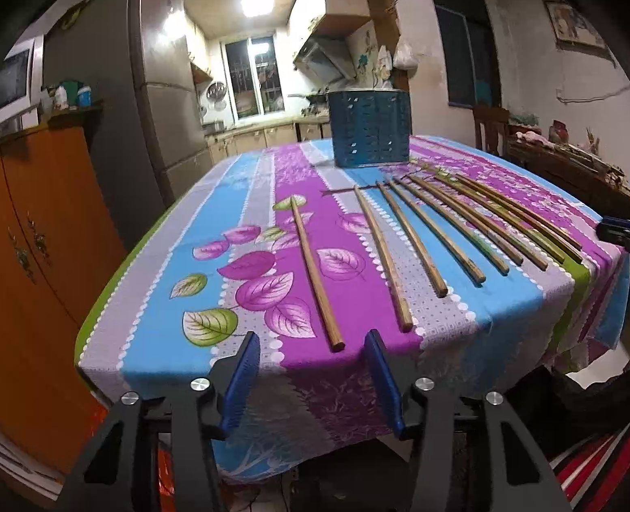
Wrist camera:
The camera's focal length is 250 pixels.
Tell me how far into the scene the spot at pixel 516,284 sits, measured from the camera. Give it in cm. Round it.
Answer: 14 cm.
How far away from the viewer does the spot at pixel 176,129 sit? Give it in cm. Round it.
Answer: 83 cm.
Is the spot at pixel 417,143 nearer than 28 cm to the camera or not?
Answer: No.
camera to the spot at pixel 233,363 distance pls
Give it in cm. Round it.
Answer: 9 cm.
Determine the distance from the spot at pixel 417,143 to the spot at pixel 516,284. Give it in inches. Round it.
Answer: 24 in.
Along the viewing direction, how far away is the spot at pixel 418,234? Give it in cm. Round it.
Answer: 21 cm.
